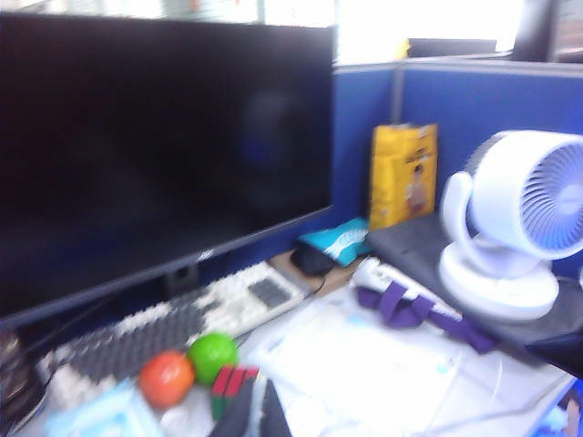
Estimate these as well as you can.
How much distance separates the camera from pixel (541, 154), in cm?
60 centimetres
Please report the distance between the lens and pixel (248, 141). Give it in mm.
675 millimetres
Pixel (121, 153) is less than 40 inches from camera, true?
yes
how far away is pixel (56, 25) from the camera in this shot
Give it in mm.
459 millimetres
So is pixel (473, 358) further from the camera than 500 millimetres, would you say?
yes
